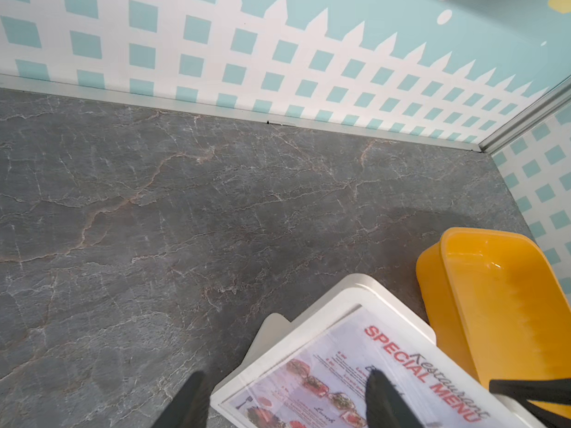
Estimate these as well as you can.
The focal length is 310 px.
Q: Please give the horizontal and the vertical move that line up the jaws with the menu at (300, 403). Answer in centimetres. Answer in JSON. Count right and up as positive.
A: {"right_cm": 1.2, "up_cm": -11.8}
Q: Does the TCP fall short of the menu at (300, 403) after 18 cm along its heading? Answer in JSON.
A: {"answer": false}
